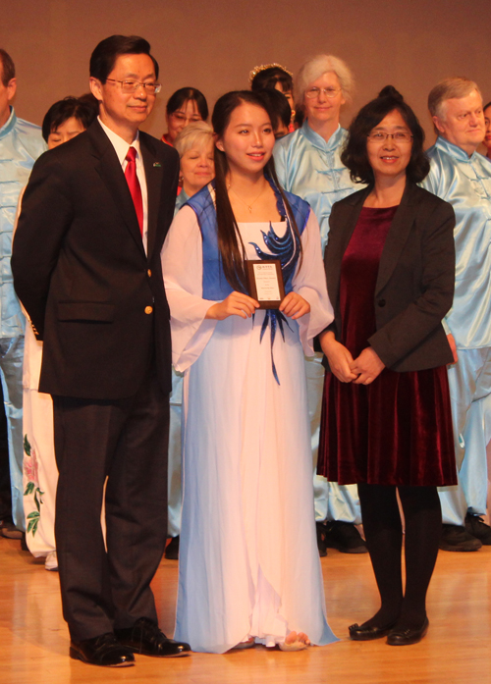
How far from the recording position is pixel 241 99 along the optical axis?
17.3ft

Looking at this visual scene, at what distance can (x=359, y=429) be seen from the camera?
17.5 feet

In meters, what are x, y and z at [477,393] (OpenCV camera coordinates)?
(1.02, 0.22, 7.95)

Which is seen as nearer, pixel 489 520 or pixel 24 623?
pixel 24 623

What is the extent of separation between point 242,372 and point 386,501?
61cm

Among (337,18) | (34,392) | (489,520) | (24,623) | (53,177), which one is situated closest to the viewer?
(53,177)

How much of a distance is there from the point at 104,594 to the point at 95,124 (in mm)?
1328

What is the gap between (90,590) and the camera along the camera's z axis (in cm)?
498

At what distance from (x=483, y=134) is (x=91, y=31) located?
3701mm

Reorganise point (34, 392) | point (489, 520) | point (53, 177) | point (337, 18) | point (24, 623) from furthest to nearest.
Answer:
1. point (337, 18)
2. point (489, 520)
3. point (34, 392)
4. point (24, 623)
5. point (53, 177)

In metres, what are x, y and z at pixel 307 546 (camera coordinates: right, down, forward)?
(0.18, 0.60, 5.31)

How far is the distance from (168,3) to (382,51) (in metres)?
1.57

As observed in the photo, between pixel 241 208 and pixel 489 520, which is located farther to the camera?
pixel 489 520

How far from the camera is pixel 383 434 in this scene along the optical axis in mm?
5244

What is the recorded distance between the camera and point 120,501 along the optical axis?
5.22m

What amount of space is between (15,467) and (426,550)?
2.80 meters

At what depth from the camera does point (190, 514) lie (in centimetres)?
532

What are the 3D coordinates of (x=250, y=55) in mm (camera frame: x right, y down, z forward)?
(33, -1772, 11170)

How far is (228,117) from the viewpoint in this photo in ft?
17.4

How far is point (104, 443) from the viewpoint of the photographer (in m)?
4.99

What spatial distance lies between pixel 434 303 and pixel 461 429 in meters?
2.48

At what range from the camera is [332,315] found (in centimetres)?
543
